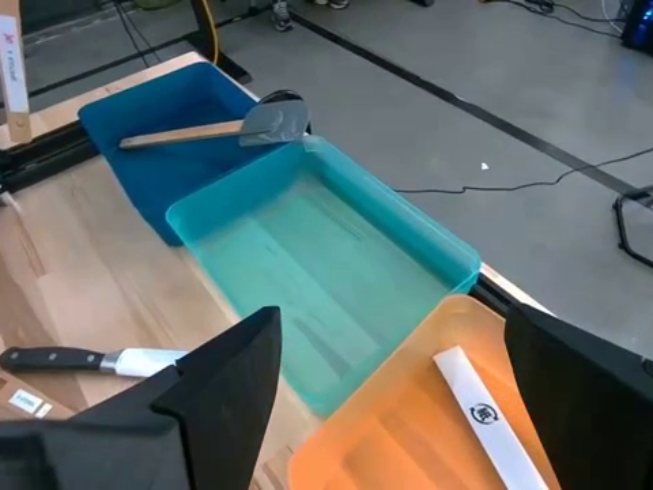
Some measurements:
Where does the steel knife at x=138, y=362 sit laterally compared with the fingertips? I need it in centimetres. left 20.7 centimetres
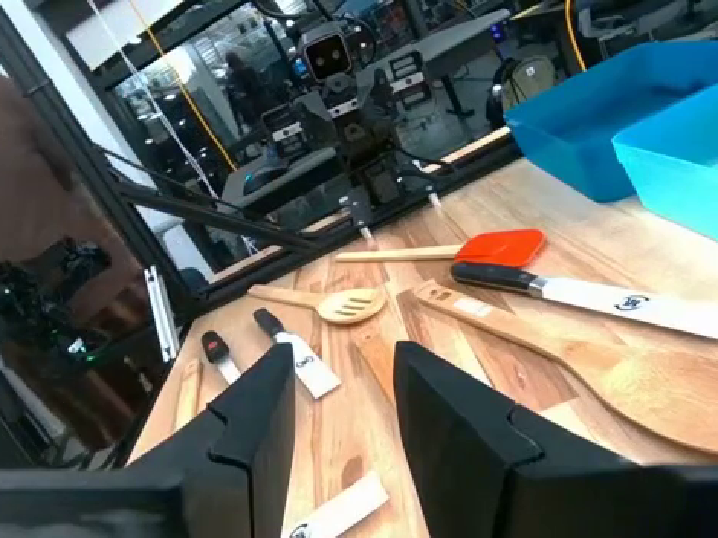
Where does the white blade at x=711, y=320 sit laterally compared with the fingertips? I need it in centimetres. right 23.8 centimetres
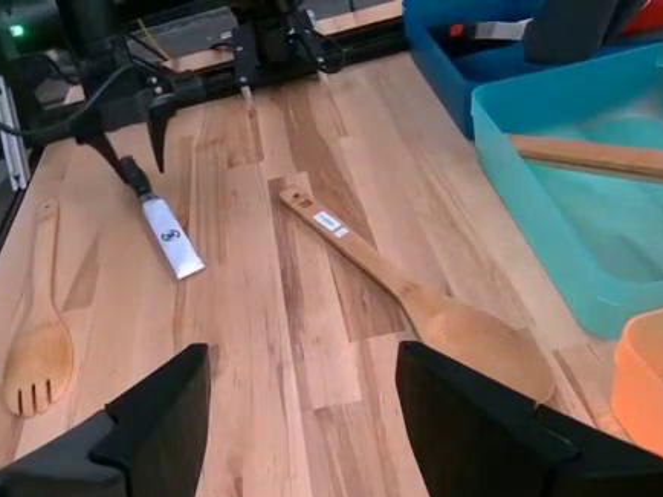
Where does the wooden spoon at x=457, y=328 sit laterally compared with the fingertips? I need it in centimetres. right 12.7 centimetres
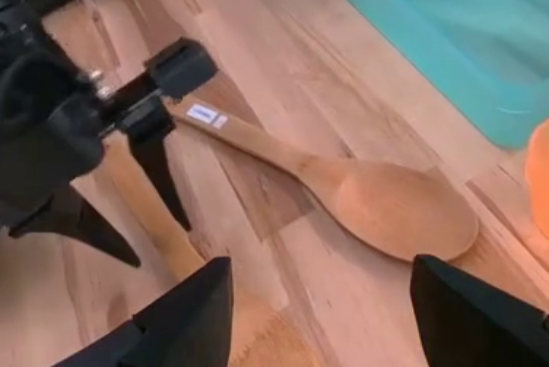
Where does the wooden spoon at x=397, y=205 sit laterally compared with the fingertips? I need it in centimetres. right 5.9 centimetres
